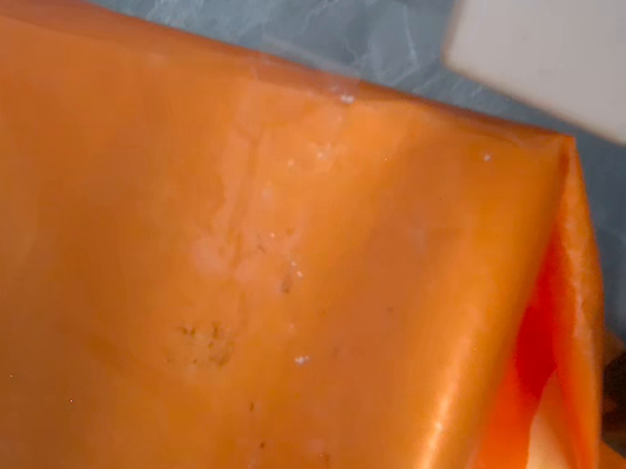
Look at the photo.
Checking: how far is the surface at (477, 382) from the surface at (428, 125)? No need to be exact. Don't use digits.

Four centimetres.

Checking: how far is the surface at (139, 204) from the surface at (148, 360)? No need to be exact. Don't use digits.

Three centimetres.

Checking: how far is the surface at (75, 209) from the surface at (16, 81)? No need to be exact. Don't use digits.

Three centimetres.

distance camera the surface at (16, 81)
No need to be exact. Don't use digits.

Twelve centimetres.

